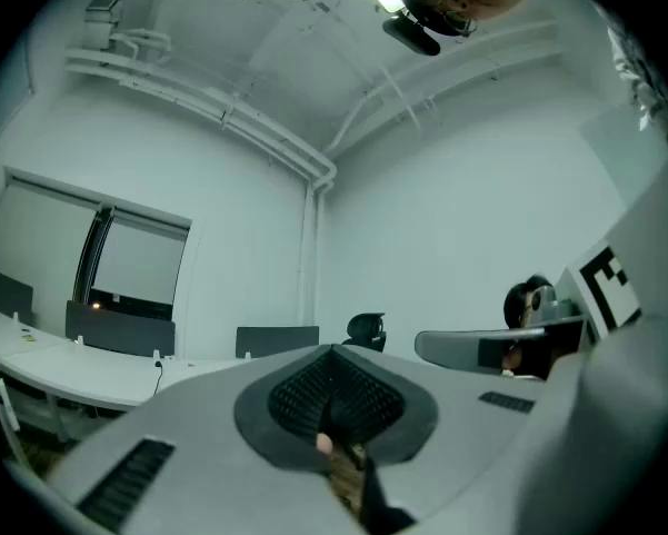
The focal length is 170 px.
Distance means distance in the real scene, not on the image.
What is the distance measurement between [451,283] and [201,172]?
2.301m

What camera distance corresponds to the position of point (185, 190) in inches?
40.83

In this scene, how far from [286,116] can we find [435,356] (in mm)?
2725

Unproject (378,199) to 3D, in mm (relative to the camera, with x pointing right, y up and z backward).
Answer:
(492, 749, -1749)

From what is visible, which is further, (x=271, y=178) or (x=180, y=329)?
(x=271, y=178)

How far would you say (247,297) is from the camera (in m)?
1.324

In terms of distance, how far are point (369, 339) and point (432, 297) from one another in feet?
2.094

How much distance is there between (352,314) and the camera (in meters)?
1.690

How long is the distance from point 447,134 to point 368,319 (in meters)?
2.030

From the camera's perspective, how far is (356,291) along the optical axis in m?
1.720

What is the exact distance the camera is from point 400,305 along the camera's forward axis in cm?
138.9

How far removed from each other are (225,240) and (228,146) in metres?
1.074

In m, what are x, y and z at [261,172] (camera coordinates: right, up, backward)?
(-0.799, 1.049, -1.628)

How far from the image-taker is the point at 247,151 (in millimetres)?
1519

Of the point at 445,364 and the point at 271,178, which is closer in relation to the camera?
the point at 445,364

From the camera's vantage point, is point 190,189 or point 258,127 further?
point 258,127

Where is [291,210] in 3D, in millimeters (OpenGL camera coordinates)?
(-487, 656, -1850)

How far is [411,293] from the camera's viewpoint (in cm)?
134.3

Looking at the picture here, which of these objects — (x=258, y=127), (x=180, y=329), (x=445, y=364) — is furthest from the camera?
(x=258, y=127)

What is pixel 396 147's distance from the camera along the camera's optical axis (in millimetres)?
1715

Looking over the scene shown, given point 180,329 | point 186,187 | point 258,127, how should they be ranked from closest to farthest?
point 180,329 → point 186,187 → point 258,127

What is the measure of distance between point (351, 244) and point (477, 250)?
48.02 inches

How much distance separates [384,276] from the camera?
155.0cm
